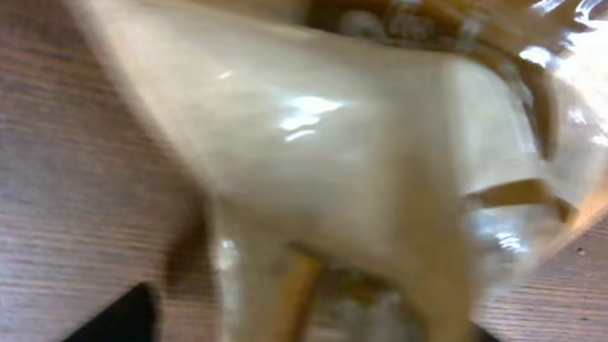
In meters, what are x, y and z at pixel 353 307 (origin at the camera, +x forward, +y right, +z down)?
(0.112, 0.015, 0.043)

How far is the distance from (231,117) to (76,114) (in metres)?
0.039

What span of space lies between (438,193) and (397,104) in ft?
0.111

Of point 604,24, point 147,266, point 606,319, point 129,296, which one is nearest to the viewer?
point 129,296

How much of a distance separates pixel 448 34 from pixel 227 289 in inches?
4.05

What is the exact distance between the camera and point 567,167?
0.435 feet

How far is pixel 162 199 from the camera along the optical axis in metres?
0.099

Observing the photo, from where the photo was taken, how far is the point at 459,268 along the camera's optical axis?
0.429ft

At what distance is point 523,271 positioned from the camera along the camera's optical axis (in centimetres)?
13.6

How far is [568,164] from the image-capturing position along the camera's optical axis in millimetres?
133

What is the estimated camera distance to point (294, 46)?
3.92 inches

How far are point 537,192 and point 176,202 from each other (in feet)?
0.404

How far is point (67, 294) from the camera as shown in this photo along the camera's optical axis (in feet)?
0.319

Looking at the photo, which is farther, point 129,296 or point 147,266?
point 147,266

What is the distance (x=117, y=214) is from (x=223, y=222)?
1.14 inches

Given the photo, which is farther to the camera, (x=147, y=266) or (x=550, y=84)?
(x=550, y=84)

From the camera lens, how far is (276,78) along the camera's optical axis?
0.099m

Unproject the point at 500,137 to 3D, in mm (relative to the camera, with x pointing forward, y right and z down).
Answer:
(121, 65, -11)

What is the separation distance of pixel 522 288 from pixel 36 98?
170 millimetres

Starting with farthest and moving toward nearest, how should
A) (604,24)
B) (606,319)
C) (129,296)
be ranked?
(606,319)
(604,24)
(129,296)

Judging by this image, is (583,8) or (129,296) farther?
(583,8)

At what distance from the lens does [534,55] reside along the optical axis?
120 millimetres

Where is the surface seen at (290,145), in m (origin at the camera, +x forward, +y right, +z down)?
(0.105, -0.004, -0.008)
